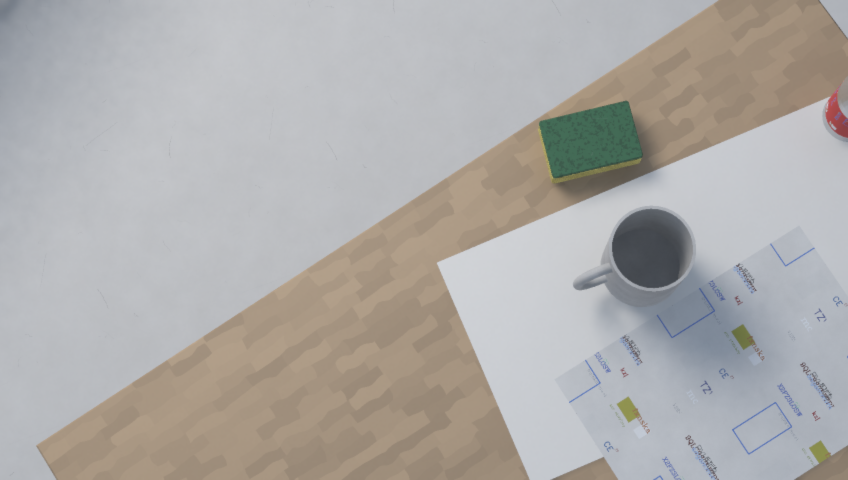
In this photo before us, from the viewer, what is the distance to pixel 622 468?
1568 millimetres

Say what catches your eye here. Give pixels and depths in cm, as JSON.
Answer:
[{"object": "mug", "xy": [644, 257], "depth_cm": 160.1}]

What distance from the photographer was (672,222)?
1529 millimetres

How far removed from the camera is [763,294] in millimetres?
1593

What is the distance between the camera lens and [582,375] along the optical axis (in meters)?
1.586

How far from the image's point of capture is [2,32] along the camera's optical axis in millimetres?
2380

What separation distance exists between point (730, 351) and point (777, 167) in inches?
7.79

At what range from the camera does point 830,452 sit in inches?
61.52

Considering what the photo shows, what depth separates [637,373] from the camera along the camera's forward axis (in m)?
1.584

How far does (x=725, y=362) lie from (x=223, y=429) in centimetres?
51.2

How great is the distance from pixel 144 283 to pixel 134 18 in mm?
407

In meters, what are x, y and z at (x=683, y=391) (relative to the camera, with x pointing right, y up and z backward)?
(0.261, -0.153, -1.579)

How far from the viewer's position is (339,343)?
1603mm

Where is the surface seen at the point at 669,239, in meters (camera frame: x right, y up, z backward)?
(0.250, 0.001, -1.595)

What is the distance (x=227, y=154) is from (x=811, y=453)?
3.545ft
